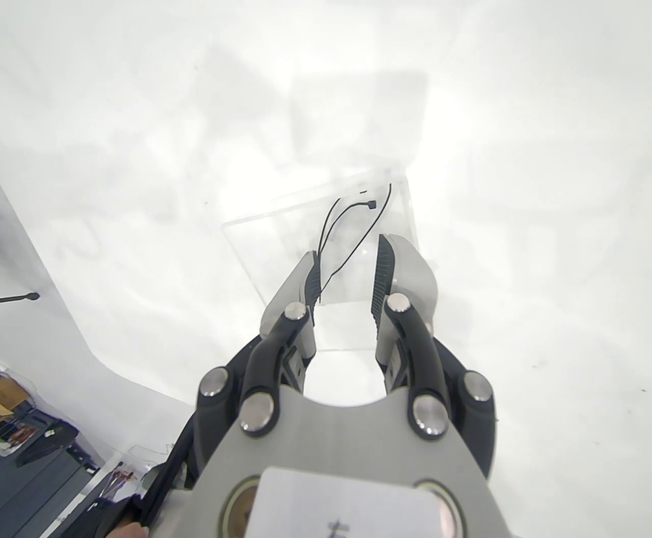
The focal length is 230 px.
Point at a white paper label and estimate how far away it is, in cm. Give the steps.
Pixel: (293, 505)
Opposite edges: (254, 502), (438, 502)
Size in the image = 438 - 254 = 184 px
Physical size ~ 3.8 cm
Distance = focal length * physical size / size in the image = 230 * 3.8 / 184 = 4.8 cm
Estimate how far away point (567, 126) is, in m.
0.103
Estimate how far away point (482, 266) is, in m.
0.142
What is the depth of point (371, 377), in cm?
21.4
